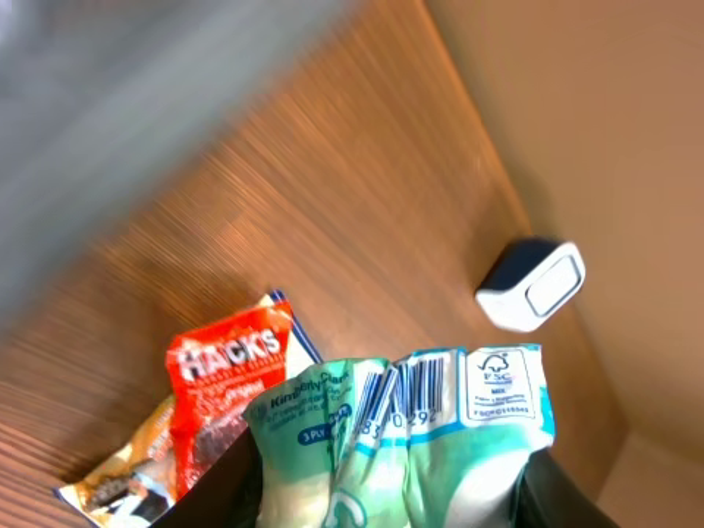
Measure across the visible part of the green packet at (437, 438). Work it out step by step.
True size ≈ 4.7 cm
Edges: (258, 447), (553, 433)
Apparent size = sqrt((553 - 258)^2 + (447 - 433)^2) = 295 px
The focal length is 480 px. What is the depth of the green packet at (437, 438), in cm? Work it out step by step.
Distance = focal length * true size / apparent size = 480 * 4.7 / 295 = 7.6 cm
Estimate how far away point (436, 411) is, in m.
0.075
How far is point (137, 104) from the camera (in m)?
0.330
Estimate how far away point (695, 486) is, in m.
1.002
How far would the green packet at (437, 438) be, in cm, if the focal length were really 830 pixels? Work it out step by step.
Distance = focal length * true size / apparent size = 830 * 4.7 / 295 = 13.2 cm
